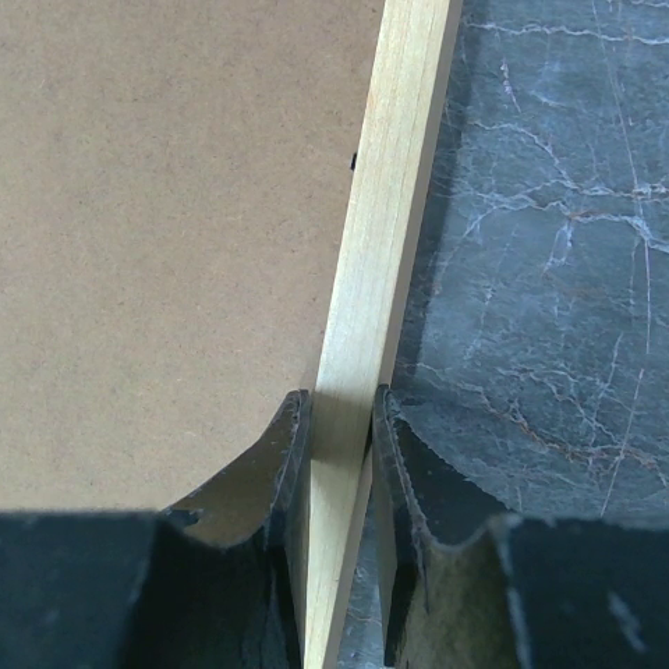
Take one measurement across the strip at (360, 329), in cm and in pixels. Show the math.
Actual size ≈ 1.8 cm
Edge pixels: (326, 323), (398, 337)
Apparent size = sqrt((398 - 326)^2 + (337 - 323)^2) = 73 px
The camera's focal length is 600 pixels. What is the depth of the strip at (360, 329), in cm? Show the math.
Depth = focal length * actual size / apparent size = 600 * 1.8 / 73 = 14.8 cm
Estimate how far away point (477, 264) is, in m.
0.148
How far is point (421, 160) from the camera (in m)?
0.140
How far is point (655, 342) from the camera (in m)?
0.138
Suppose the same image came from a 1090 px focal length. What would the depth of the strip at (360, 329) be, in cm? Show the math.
Depth = focal length * actual size / apparent size = 1090 * 1.8 / 73 = 26.9 cm
